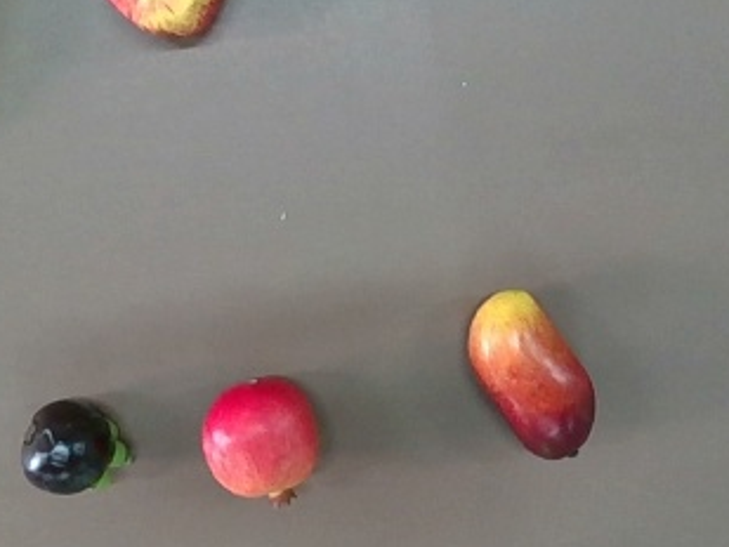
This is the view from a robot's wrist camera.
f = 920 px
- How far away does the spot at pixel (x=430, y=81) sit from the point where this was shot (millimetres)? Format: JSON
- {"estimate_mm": 598}
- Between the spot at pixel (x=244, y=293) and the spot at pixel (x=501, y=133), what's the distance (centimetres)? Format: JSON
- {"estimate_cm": 20.2}
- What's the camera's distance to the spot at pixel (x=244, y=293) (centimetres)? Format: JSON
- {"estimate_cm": 62.3}
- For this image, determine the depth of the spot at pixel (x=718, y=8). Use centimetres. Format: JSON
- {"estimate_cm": 59.3}
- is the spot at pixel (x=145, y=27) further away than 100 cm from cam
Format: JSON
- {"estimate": false}
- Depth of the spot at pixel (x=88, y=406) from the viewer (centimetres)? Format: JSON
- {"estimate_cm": 63.3}
